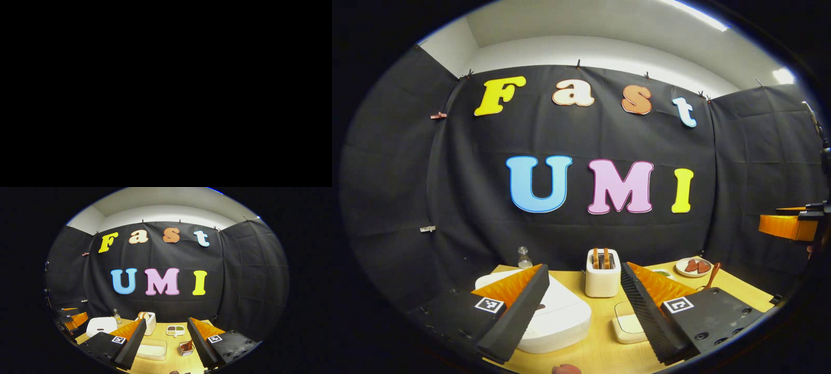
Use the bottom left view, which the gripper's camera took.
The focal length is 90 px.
Distance from camera: which is greater, point column 170, row 244 or point column 148, row 324?
point column 170, row 244
Given point column 143, row 315 and point column 96, row 297, return the one closer to the camera.
point column 143, row 315
Distance from point column 148, row 324 to point column 100, row 278 in metres? Number only.
0.783
how far away is point column 211, row 275 from the camera in this shot
(in metres) Number only.
0.870
